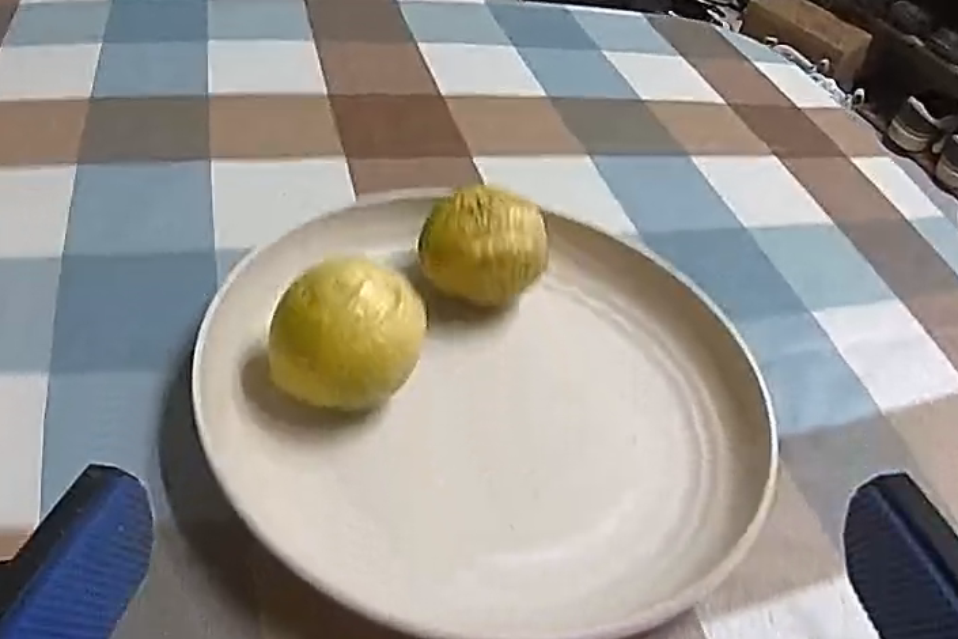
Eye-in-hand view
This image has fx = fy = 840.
When adding a border on one side to centre the cloth at [40, 174], which side gets the border, right or left?
Left

Does dragging the cloth at [40, 174] leftward take it away from the middle of the image?
Yes

